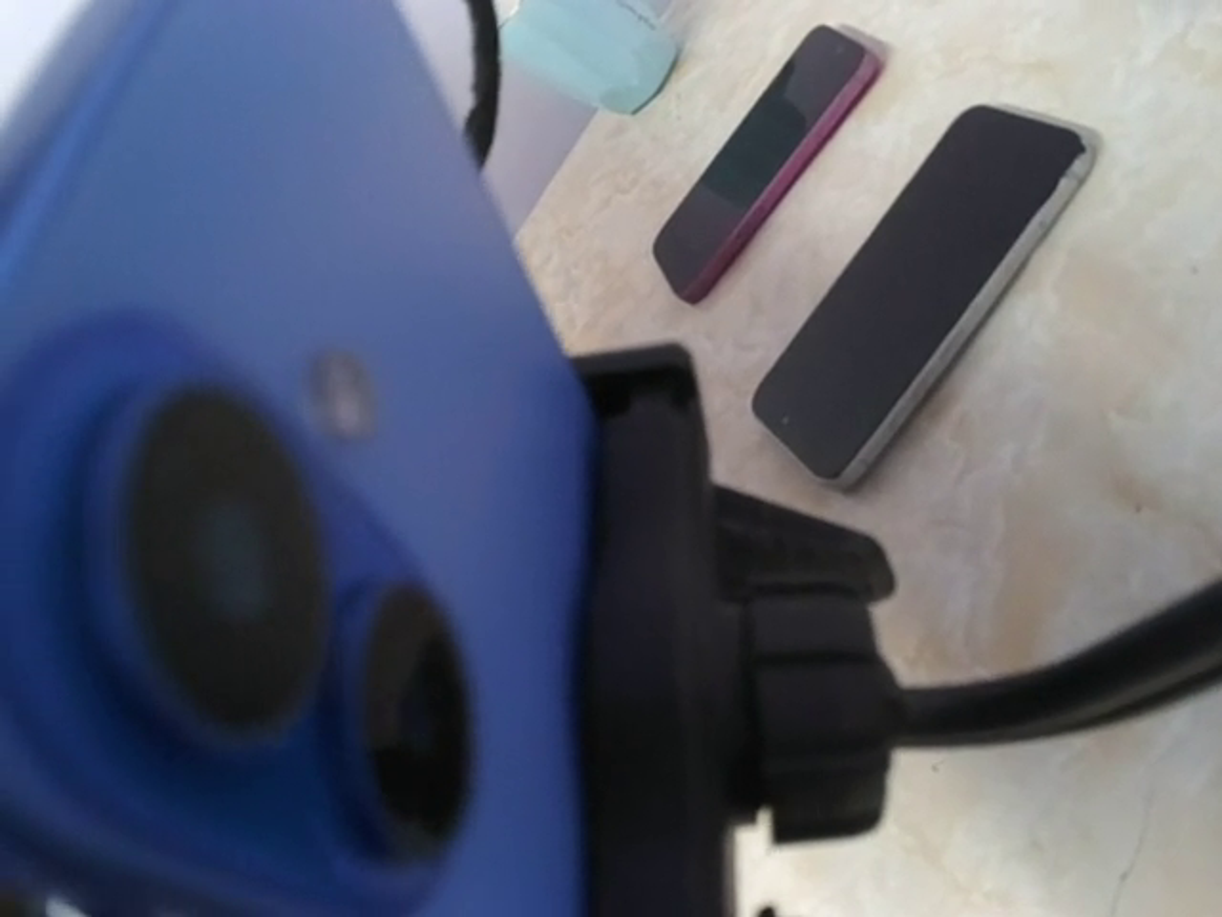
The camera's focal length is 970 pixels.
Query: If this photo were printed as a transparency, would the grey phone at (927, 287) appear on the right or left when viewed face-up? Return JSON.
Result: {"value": "right"}
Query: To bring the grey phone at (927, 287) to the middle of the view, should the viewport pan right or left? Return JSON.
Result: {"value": "right"}
